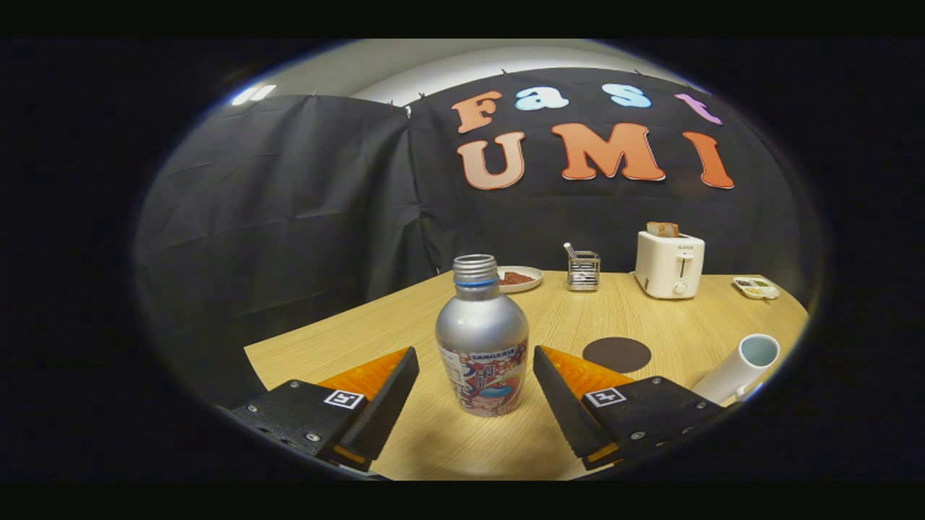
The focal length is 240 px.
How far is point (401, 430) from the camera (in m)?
0.175
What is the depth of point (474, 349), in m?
0.156
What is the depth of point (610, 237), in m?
0.778
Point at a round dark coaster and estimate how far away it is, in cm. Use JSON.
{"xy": [616, 354], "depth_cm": 27.2}
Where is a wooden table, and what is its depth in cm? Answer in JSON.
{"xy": [433, 440], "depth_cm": 16.1}
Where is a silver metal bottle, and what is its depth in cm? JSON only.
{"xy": [482, 339], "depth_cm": 15.5}
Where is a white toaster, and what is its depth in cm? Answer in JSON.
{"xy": [669, 263], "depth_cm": 38.4}
